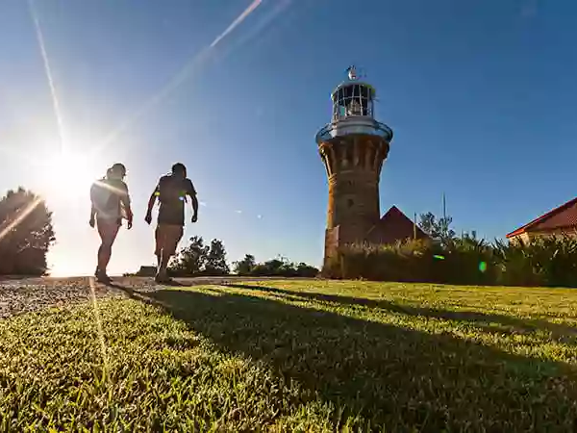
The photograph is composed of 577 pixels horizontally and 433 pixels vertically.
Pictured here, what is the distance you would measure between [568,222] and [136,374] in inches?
1289

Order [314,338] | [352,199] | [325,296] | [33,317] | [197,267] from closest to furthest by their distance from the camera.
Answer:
[314,338] → [33,317] → [325,296] → [197,267] → [352,199]

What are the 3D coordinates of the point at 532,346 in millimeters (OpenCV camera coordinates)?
(1238, 661, 1940)

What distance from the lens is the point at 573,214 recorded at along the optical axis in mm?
27785

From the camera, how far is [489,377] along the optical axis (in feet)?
4.54

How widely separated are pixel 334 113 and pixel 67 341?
27681 millimetres

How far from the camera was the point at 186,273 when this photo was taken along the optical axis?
1872cm

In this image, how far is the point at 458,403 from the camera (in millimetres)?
1131

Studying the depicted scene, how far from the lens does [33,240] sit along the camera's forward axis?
1936 cm

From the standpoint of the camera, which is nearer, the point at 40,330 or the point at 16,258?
the point at 40,330

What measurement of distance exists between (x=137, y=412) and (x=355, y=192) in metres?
25.5

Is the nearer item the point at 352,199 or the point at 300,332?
the point at 300,332

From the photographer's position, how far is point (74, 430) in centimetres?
95

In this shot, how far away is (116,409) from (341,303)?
3014 mm

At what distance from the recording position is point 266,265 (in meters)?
22.4

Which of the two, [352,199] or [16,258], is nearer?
[16,258]

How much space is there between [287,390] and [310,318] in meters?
1.52

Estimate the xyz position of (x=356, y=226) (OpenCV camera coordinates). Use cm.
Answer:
(447, 66, 2538)

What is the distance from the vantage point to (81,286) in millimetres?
5739

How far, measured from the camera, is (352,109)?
1059 inches

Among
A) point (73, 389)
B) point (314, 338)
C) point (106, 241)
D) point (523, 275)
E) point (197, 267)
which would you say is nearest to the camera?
point (73, 389)

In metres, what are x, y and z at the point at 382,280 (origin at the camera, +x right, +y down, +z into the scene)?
(3.07, 2.09, 12.61)

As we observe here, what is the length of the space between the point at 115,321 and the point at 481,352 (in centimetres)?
207
